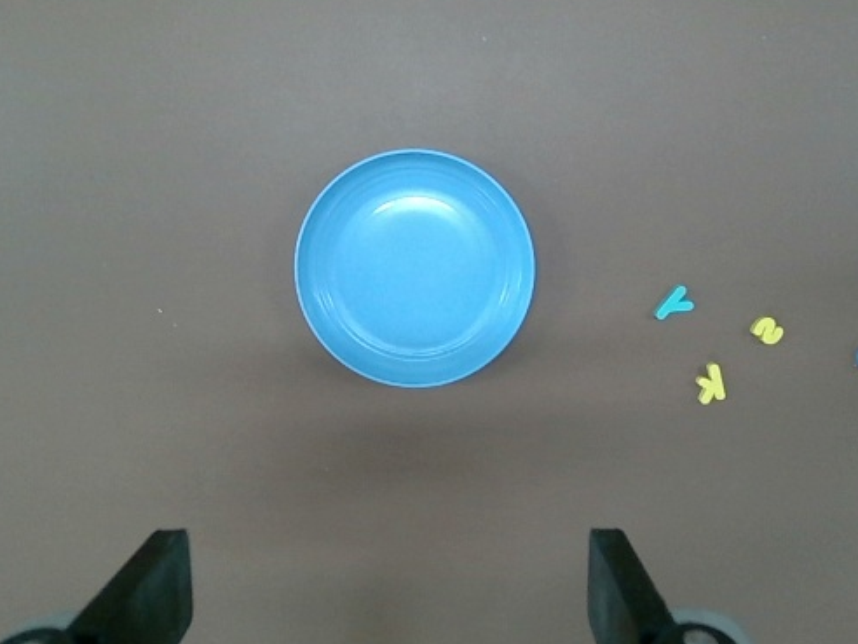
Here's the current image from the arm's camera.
Question: Tell me how much farther the gripper must advance to line up with the blue plate at x=415, y=246. A rough figure will do.
Answer: 416 millimetres

